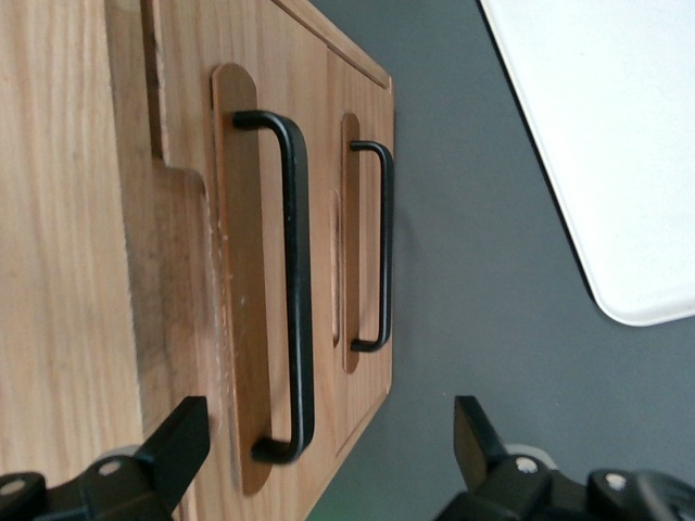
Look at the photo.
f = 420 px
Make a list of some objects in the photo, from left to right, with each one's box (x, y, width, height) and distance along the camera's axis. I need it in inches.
- wooden cabinet: [0, 0, 393, 521]; 6.0 in
- white tray: [481, 0, 214, 326]; 14.5 in

